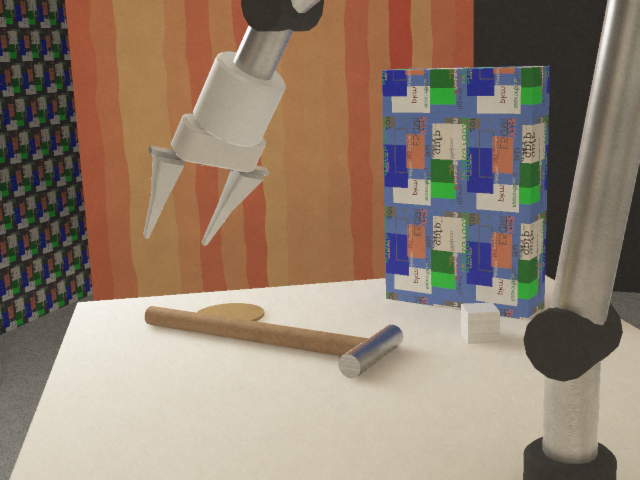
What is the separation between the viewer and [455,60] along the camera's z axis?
1545 mm

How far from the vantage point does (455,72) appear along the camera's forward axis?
1.06 meters

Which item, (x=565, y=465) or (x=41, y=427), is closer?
(x=565, y=465)

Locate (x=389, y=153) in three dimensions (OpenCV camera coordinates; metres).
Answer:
(0.093, -0.116, 1.132)

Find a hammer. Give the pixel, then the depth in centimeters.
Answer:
(285, 336), 98.4 centimeters

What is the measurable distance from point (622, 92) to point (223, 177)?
40.77 inches

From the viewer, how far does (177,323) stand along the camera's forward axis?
1.06m

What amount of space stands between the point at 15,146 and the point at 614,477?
147.26 inches

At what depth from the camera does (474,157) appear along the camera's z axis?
1.06 metres

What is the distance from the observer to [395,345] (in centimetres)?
96.7

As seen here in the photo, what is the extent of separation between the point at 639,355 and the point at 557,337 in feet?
1.26

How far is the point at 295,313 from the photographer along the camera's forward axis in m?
1.13

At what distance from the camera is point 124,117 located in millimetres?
1467

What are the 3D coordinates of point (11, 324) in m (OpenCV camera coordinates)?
(-1.448, 0.397, 3.967)

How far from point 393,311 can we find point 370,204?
47.8 centimetres

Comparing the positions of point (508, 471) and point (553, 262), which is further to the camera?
point (553, 262)

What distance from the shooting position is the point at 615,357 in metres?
0.93

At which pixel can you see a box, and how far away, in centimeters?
[466,186], 107.9 centimeters

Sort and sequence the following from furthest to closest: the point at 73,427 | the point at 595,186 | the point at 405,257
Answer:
the point at 405,257, the point at 73,427, the point at 595,186
